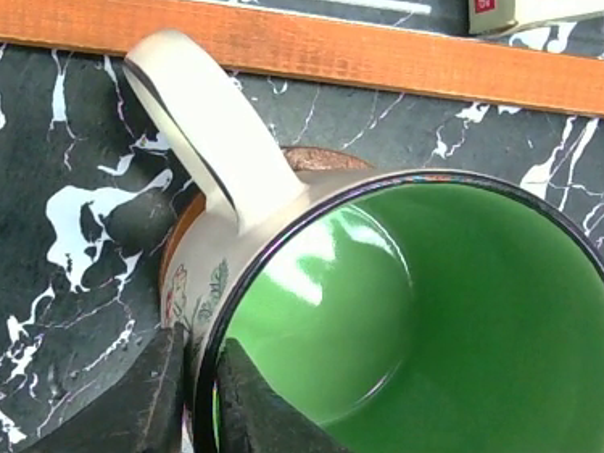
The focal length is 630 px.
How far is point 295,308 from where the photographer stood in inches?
8.85

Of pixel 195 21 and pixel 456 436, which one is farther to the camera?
pixel 195 21

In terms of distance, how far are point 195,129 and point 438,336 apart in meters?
0.122

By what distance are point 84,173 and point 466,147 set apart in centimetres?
15.3

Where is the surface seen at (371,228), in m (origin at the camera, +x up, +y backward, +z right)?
(-0.001, -0.228, 0.023)

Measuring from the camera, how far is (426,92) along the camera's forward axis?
0.241 m

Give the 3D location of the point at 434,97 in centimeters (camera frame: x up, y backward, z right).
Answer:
(5.1, -26.7, 5.2)

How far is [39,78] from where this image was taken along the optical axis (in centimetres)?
22.2

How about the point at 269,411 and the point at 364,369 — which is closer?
the point at 269,411

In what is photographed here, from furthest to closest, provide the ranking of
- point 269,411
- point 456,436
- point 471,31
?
point 471,31 → point 456,436 → point 269,411

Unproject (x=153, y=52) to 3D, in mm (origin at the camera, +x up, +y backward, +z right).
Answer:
(40, -143, -34)

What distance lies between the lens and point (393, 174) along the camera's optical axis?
0.135 meters

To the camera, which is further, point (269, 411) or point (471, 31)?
point (471, 31)

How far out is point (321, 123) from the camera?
0.833ft

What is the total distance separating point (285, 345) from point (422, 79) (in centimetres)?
10.7

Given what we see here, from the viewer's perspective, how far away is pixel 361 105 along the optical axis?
25.8cm

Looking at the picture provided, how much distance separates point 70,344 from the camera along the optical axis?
0.232m

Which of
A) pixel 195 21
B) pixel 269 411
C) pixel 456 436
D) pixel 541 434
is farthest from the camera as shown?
pixel 195 21

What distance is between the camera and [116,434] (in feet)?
0.270

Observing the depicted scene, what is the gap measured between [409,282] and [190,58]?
0.124 m

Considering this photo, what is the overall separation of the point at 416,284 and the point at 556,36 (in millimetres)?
126

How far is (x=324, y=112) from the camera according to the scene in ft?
0.833

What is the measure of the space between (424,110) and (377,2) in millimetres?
46
